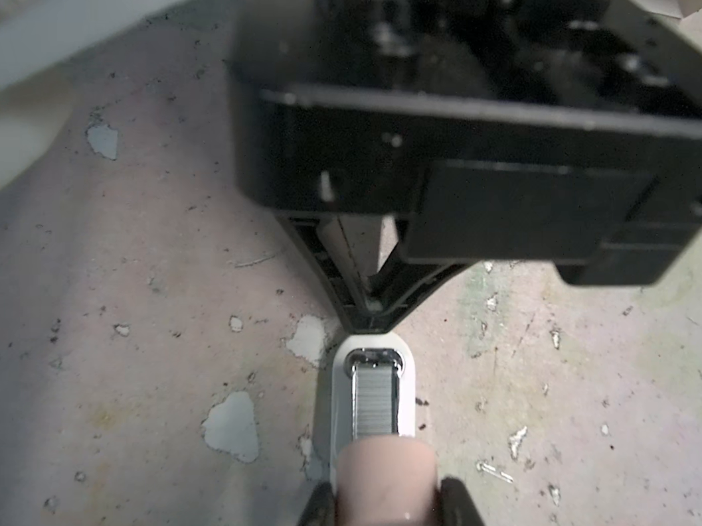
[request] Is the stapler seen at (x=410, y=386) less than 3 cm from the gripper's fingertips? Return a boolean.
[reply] False
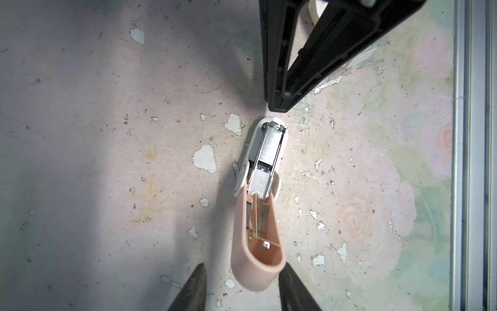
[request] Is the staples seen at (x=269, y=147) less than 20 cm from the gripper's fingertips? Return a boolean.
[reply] True
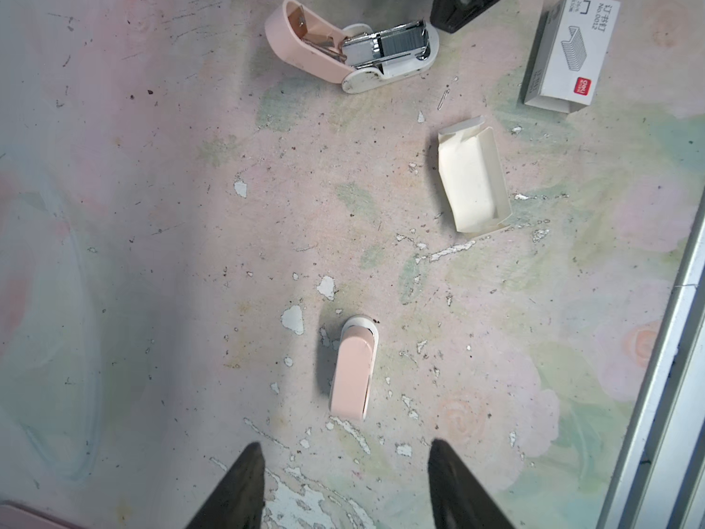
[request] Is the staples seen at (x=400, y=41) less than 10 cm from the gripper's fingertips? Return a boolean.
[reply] False
